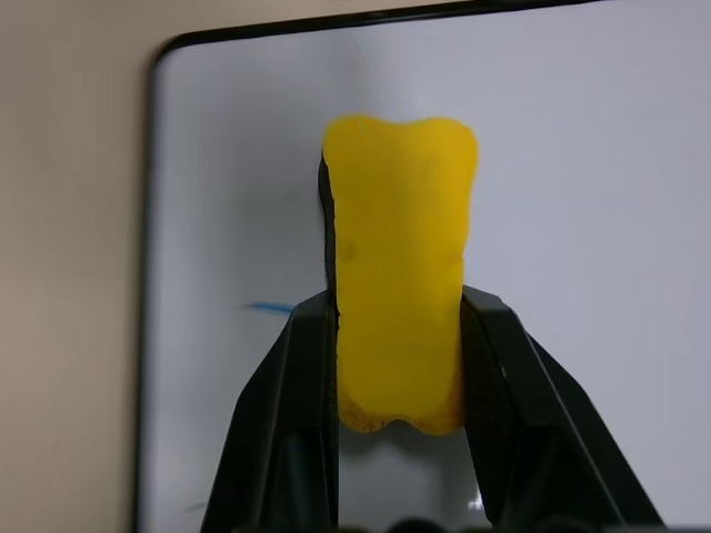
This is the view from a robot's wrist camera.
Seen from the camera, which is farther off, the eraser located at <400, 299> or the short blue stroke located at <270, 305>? The short blue stroke is farther.
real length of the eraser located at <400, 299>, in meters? I'd guess 0.061 meters.
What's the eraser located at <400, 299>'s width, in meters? That'd be about 0.028 meters.
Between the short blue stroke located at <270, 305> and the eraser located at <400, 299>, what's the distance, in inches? Just about 1.4 inches.
